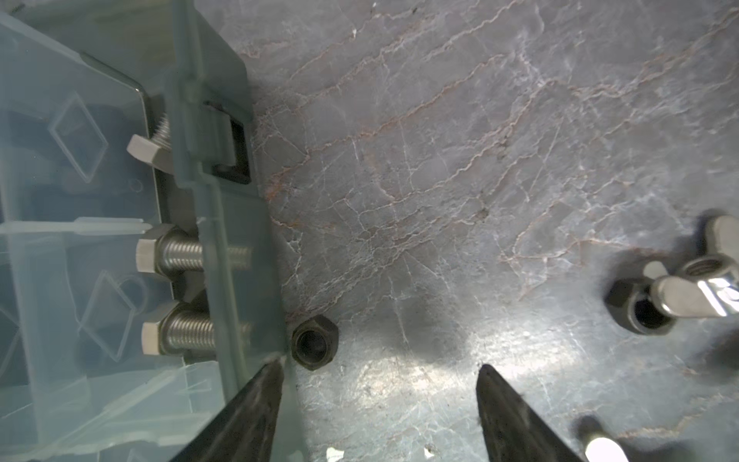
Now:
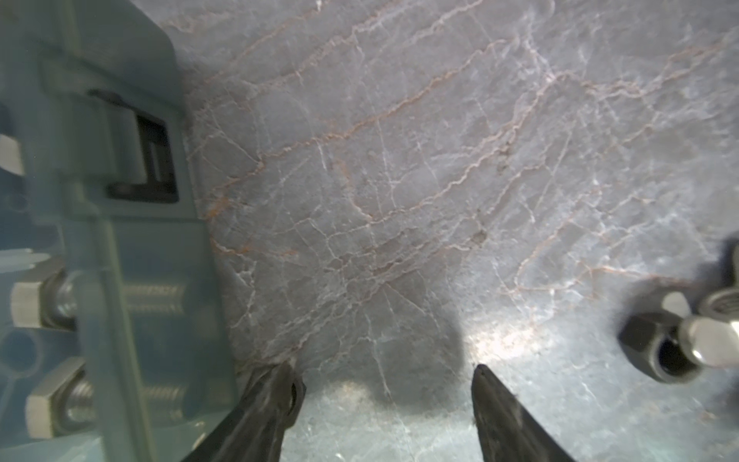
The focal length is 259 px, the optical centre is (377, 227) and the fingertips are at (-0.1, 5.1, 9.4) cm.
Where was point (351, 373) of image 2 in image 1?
[376, 324]
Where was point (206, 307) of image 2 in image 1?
[265, 267]
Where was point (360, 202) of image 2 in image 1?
[385, 186]
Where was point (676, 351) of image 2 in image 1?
[652, 308]
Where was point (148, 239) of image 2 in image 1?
[235, 207]
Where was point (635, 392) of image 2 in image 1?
[621, 348]
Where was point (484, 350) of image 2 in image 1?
[487, 308]
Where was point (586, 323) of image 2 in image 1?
[575, 286]
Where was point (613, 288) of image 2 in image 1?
[599, 257]
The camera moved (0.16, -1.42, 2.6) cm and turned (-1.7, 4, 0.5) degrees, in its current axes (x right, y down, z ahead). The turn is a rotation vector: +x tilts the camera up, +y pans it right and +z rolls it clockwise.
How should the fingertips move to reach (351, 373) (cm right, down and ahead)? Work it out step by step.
In image 1: (376, 324)
Lens distortion: small
Corrected for the turn = (376, 324) rotated by (1.7, -4, -0.5) degrees = (359, 316)
Parallax in y = 316 - 373 = -57 px
Pixels from centre = 316 - 227 = 89 px
Depth = (focal length × move down - pixels from centre × move ahead) / parallax = (259 × (-1.42) - 89 × 2.6) / (-57) = (-367.78 - 231.4) / (-57) = -599.18 / (-57) = 10.5 cm
Right of the camera ≈ -1.1 cm
Down from the camera ≈ 5.5 cm
From the fingertips = (right, down, depth) - fingertips = (-1.1, 5.5, 10.5) - (-0.1, 5.1, 9.4) = (-1.0, 0.4, 1.1) cm
If I closed now, would that point be between the fingertips? maybe
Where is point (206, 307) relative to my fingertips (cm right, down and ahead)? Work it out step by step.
In image 1: (265, 267)
Lens distortion: small
Corrected for the turn = (265, 267) rotated by (1.7, -4, -0.5) degrees = (244, 261)
Parallax in y = 261 - 307 = -46 px
Pixels from centre = 261 - 227 = 34 px
Depth = (focal length × move down - pixels from centre × move ahead) / parallax = (259 × (-1.42) - 34 × 2.6) / (-46) = (-367.78 - 88.4) / (-46) = -456.18 / (-46) = 9.9 cm
Right of the camera ≈ -6.6 cm
Down from the camera ≈ 2.9 cm
From the fingertips = (right, down, depth) - fingertips = (-6.6, 2.9, 9.9) - (-0.1, 5.1, 9.4) = (-6.5, -2.2, 0.5) cm
If I closed now, would that point be between the fingertips? no
